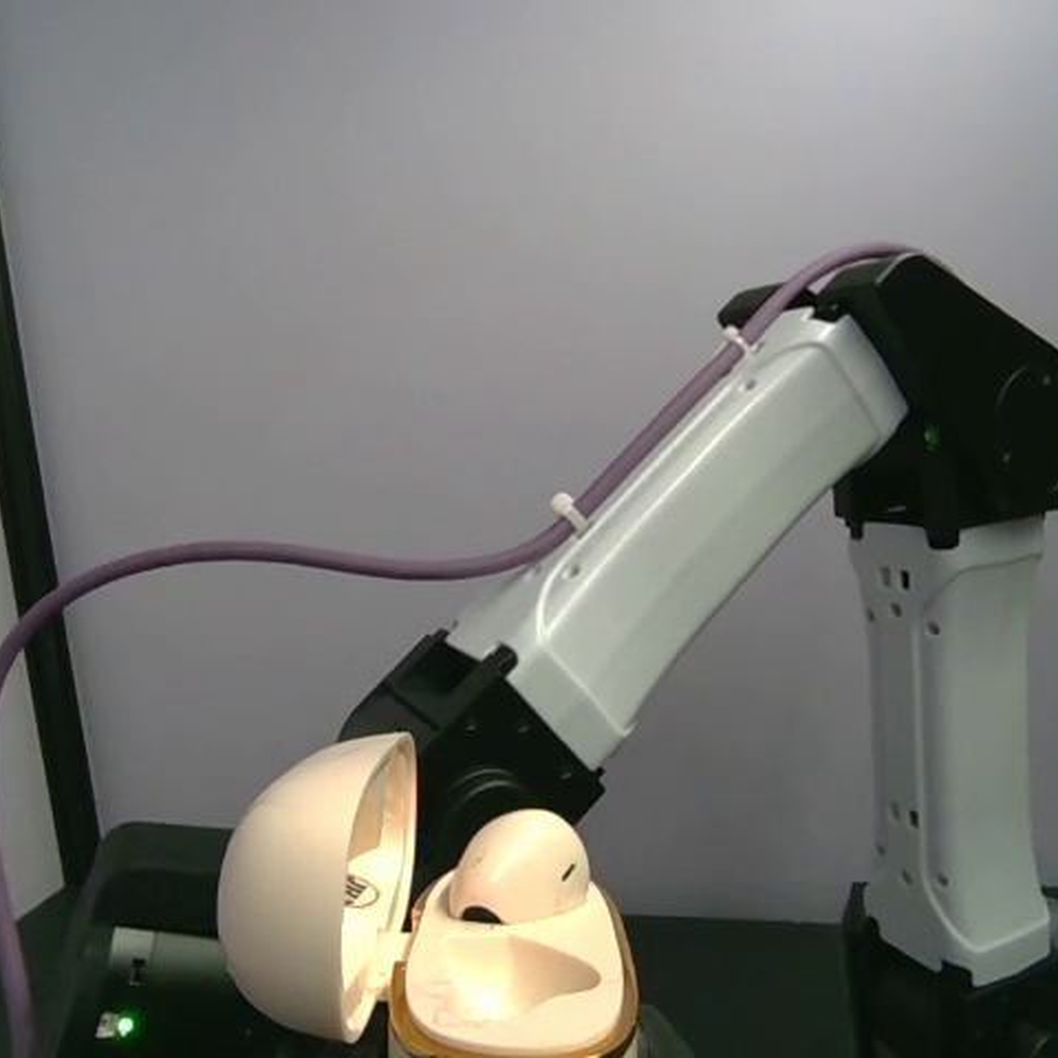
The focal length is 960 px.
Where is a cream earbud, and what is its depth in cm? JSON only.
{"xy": [523, 876], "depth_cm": 22.8}
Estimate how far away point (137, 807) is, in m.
0.935
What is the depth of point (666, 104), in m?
0.714
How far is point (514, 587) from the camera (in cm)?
32.6
